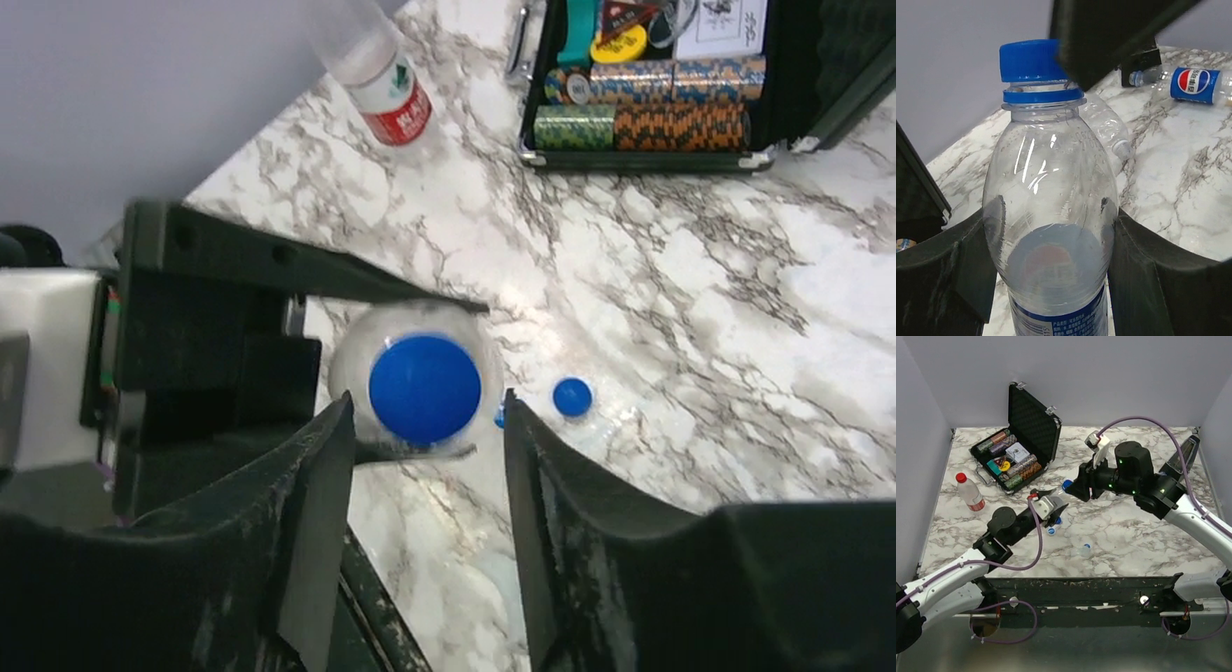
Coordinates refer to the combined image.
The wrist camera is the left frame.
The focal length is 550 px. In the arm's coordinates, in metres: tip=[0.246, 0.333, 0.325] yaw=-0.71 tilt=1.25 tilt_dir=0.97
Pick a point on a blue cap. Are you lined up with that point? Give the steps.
Blue cap: pixel (425, 391)
Going straight down, the gripper lands at: (428, 411)
Error right in the image ≈ 0.003 m
Error up in the image ≈ 0.003 m
Image right, in the arm's axes = (cos(yaw), sin(yaw)) = (cos(-0.71), sin(-0.71)) = (0.758, -0.652)
Image up, in the arm's axes = (-sin(yaw), cos(yaw)) = (0.652, 0.758)
Move = error right × image right + error up × image up = 0.003 × (0.758, -0.652) + 0.003 × (0.652, 0.758) = (0.004, 0.000) m
New position = tip + move = (0.246, 0.333) + (0.004, 0.000) = (0.250, 0.333) m
Distance to move = √(0.004² + 0.000²) = 0.004 m
Lined up (within 0.02 m)? 0.004 < 0.02, so yes
